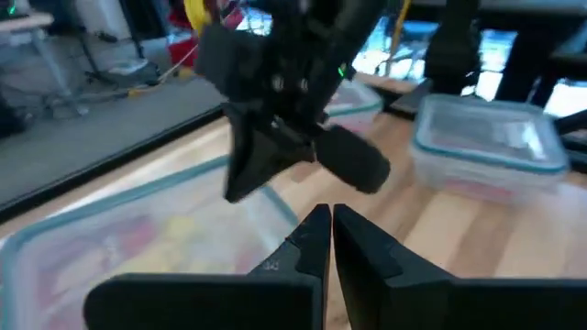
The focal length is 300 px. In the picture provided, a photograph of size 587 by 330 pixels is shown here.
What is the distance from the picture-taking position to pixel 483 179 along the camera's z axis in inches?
15.26

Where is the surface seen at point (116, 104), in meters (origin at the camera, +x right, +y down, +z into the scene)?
(-1.729, -0.608, 2.841)

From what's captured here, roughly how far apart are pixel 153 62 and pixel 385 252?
4.075 metres

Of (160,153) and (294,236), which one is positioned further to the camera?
(160,153)

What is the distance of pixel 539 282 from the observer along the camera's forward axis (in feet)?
0.112

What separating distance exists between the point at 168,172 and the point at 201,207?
0.118 meters

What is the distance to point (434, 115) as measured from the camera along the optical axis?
46.4 centimetres

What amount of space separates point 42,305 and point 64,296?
0.021 m

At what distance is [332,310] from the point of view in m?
0.299

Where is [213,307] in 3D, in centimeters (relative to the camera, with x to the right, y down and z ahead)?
(-1.0, 1.8, 3.7)

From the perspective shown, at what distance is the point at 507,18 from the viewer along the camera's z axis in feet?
2.145

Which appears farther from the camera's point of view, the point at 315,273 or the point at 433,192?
the point at 433,192

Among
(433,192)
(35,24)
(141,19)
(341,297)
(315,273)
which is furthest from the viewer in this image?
(141,19)

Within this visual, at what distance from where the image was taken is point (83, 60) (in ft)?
10.944

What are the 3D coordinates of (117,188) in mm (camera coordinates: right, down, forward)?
(-284, 33, 469)

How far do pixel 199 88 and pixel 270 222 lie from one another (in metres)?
2.975

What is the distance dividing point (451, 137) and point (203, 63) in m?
0.360

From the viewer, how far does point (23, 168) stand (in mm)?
2074

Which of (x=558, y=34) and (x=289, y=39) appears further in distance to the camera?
(x=558, y=34)

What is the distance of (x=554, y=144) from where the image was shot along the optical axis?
1.205 feet

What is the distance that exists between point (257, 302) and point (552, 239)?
1.482ft

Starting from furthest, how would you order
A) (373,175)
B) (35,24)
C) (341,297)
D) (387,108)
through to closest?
(35,24) > (387,108) > (341,297) > (373,175)

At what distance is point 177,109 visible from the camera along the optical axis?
268.4cm
